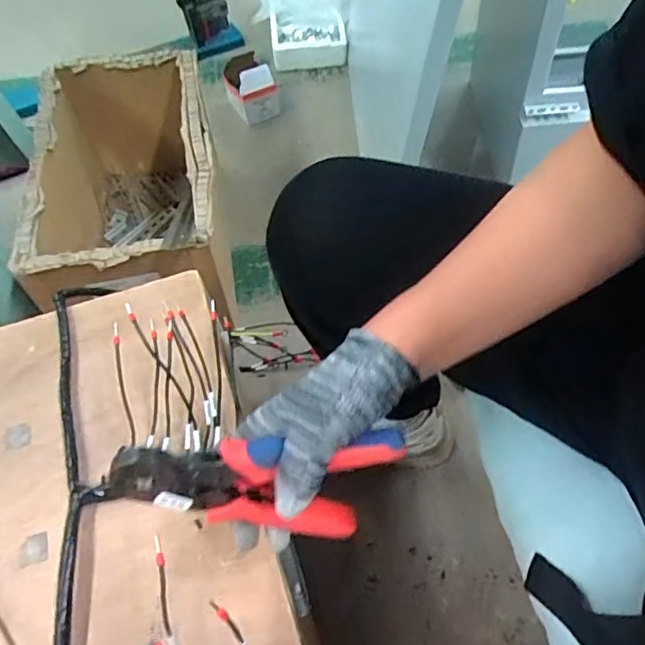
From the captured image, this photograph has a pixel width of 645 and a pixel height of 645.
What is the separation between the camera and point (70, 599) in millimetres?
431

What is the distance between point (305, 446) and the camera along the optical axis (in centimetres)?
31.7

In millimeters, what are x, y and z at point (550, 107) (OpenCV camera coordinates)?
(361, -340, 886)

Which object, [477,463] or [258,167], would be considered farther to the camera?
[258,167]

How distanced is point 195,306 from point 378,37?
1.025 meters

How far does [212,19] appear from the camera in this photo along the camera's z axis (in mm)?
1367

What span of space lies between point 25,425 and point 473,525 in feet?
1.764

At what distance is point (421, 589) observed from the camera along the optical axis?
68.9 cm

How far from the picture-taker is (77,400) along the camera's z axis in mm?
533

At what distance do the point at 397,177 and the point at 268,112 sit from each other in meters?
0.864

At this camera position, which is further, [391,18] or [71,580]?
[391,18]

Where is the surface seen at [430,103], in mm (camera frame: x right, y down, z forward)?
(138, -279, 717)

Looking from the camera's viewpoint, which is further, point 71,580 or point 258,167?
point 258,167

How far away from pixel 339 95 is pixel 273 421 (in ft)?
3.819

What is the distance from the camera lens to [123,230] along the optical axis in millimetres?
1044

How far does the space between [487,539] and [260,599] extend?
38.8 cm

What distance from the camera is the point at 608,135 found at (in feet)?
1.154

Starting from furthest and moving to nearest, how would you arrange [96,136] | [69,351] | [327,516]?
[96,136], [69,351], [327,516]

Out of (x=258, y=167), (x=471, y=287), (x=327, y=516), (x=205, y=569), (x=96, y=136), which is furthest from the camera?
(x=258, y=167)

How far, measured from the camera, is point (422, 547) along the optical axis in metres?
0.713

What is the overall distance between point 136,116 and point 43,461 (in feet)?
2.482

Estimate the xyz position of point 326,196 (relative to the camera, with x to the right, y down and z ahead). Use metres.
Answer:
(0.003, -0.102, 0.458)

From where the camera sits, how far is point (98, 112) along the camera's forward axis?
1015 mm
